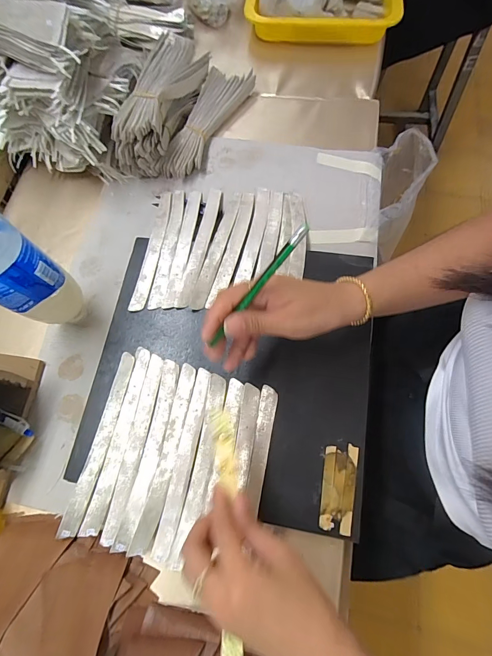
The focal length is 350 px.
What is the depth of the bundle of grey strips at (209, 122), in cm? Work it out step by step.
Opposite edges: (234, 75), (180, 178)
Real size ≈ 17.6 cm
Apparent size = √((234 - 180)² + (178 - 75)²) = 116 px
Depth = focal length × real size / apparent size = 350 × 17.6 / 116 = 53.1 cm
